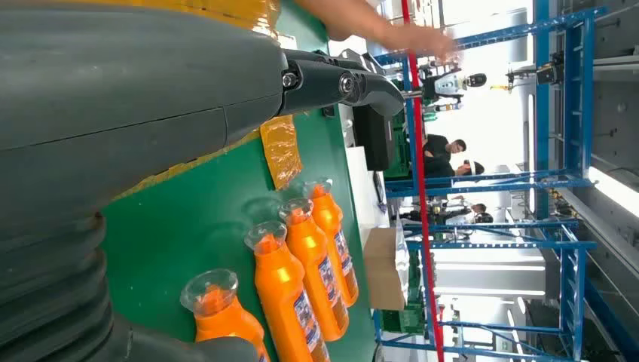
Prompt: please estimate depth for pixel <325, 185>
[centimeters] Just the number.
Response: 64.2

